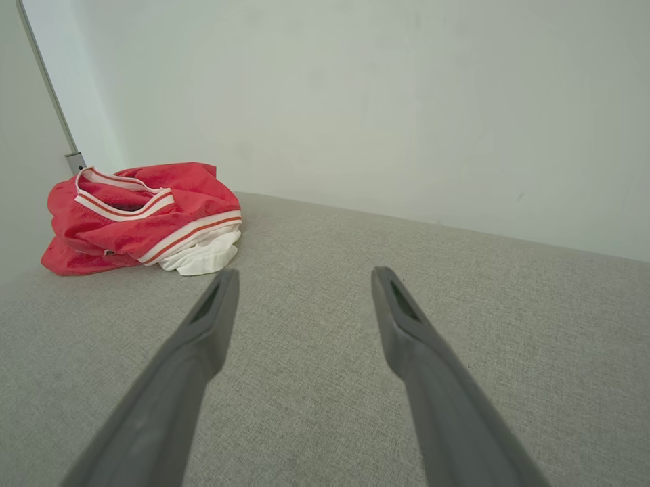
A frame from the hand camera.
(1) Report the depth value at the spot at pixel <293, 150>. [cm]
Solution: 71.6 centimeters
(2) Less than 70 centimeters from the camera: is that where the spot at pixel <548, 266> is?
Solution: Yes
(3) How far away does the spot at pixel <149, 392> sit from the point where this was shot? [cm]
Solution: 6.3 centimeters
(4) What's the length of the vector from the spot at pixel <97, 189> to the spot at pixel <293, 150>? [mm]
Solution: 398 millimeters
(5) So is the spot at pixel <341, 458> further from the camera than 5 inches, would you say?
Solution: Yes
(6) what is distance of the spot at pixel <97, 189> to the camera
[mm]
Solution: 411 millimeters
